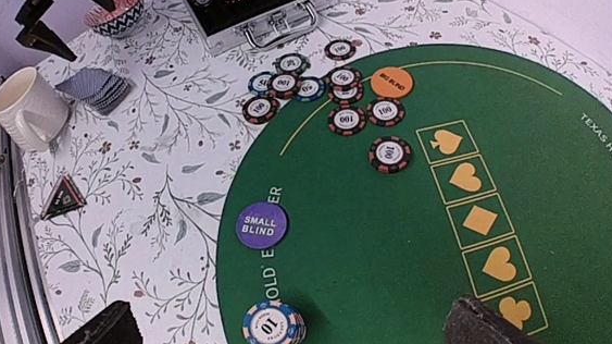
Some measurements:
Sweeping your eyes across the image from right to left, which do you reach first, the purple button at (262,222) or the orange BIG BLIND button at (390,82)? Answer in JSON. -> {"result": "the orange BIG BLIND button"}
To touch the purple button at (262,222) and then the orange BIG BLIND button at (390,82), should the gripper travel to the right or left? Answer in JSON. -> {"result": "right"}
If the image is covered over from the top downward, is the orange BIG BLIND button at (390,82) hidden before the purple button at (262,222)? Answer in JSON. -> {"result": "yes"}
